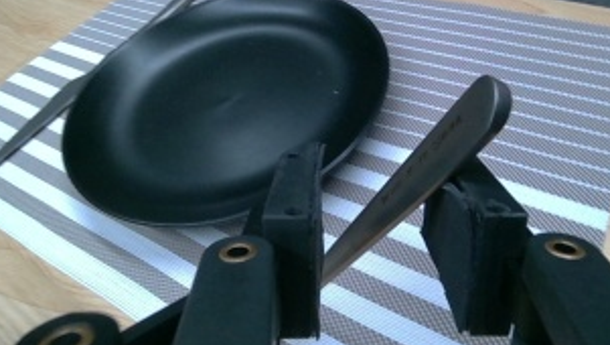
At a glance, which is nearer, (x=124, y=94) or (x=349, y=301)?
(x=349, y=301)

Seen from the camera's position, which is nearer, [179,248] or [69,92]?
[179,248]

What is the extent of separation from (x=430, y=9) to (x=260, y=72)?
0.140 meters

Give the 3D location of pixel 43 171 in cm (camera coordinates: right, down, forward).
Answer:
(-17.5, -0.1, 30.9)

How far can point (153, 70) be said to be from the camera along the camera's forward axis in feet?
1.084

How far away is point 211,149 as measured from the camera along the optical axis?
27.7 cm

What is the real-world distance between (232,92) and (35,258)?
152mm

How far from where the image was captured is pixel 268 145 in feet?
0.880

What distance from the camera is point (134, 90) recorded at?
32.1cm

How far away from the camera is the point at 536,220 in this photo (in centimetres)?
21.2

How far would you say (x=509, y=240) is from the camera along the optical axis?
7.1 cm

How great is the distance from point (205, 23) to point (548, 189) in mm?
269

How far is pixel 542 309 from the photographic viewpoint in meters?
0.062

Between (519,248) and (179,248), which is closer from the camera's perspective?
(519,248)

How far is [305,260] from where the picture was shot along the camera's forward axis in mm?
75

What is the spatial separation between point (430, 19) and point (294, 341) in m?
0.244

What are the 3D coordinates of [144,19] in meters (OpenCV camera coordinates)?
(-0.145, -0.139, 0.404)

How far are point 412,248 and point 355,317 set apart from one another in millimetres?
44

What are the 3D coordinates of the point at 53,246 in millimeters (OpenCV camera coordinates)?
(-145, 43, 269)

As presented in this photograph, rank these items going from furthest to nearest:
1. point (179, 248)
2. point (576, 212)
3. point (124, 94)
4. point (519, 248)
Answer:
point (124, 94) > point (179, 248) > point (576, 212) > point (519, 248)

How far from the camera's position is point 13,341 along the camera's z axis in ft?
0.783

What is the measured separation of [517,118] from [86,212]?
0.871 feet

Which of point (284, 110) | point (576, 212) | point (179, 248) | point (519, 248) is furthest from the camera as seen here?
point (284, 110)
